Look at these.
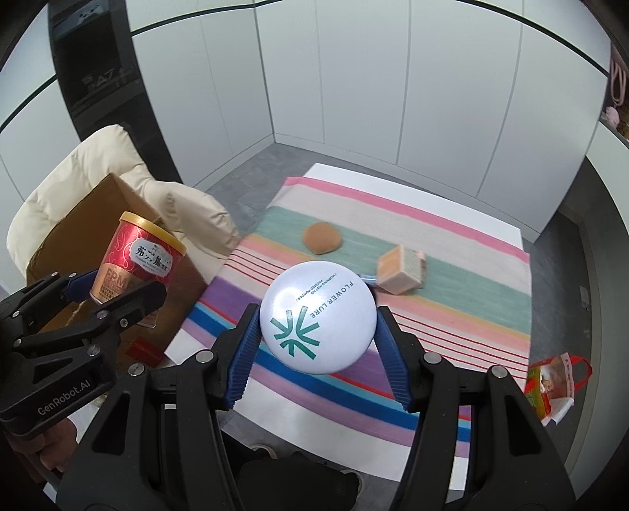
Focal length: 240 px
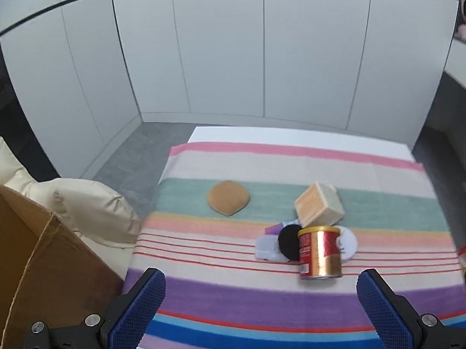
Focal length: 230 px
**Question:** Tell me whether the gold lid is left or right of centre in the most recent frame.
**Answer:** Right.

